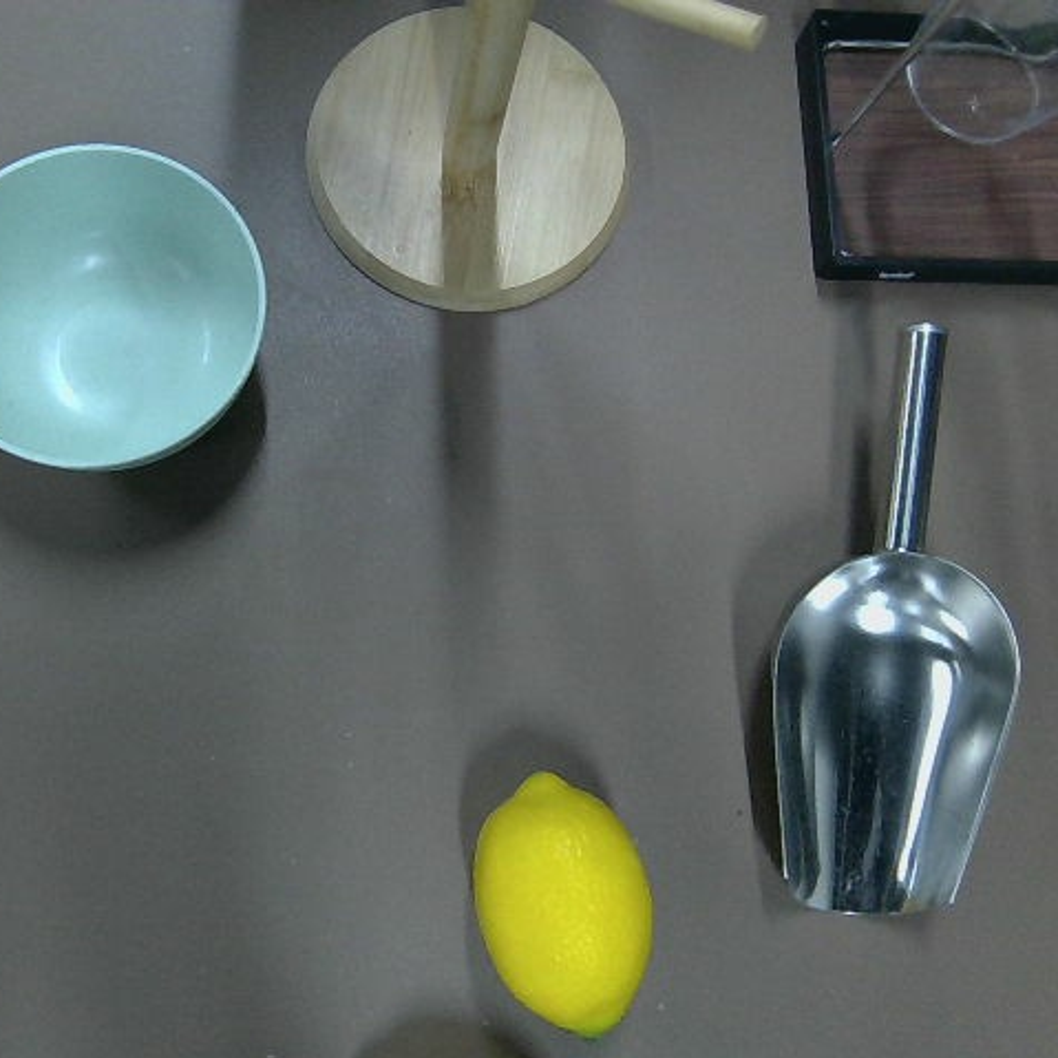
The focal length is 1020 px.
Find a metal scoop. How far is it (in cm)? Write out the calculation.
Pixel: (900, 650)
Opposite edges: (789, 618), (1008, 618)
Span in pixels = 1008 - 789 = 219 px
Real span ≈ 8.5 cm
Depth = focal length * real span / span in pixels = 1020 * 8.5 / 219 = 39.6 cm
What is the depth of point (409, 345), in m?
0.46
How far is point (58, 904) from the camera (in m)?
0.40
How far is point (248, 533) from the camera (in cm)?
43.9
